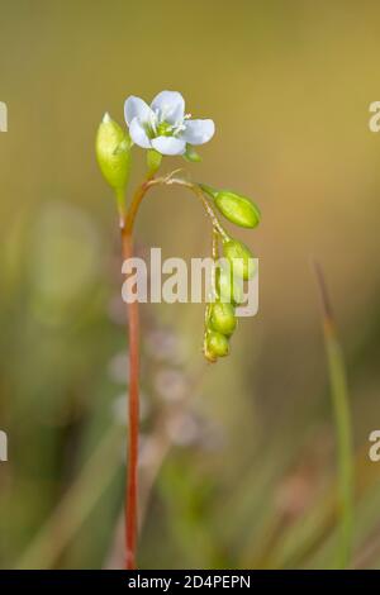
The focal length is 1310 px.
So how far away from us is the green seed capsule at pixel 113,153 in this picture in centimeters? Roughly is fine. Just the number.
10
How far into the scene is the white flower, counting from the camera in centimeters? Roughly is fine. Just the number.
10
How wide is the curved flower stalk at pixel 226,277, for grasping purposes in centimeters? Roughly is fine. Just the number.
1
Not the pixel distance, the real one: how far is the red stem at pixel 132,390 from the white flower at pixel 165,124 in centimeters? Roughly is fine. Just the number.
2
